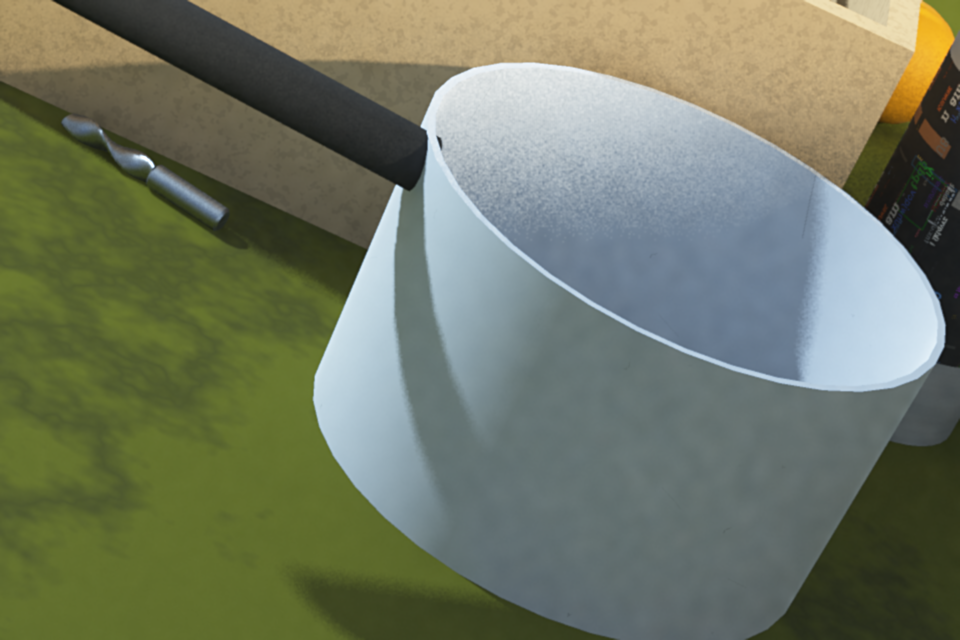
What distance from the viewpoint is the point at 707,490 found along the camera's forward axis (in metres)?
1.11

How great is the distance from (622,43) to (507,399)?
203mm

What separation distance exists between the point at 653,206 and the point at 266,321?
0.521 feet

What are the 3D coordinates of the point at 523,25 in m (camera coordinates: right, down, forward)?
(0.016, -0.112, 1.256)

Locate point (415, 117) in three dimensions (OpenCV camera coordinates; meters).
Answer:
(-0.025, -0.078, 1.279)

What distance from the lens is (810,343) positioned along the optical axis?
125.3 cm

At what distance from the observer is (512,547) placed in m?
1.12

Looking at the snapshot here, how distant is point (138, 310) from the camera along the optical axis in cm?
119.5

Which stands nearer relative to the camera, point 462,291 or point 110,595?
point 110,595

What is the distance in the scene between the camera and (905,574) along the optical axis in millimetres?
1261

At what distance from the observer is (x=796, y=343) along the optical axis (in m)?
1.26

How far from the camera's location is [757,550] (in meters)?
1.14

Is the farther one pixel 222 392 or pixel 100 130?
pixel 100 130

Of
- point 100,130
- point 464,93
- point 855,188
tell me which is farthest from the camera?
point 855,188

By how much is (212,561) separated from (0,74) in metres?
0.30

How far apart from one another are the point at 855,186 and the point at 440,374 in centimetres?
48.6

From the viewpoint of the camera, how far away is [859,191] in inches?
61.24
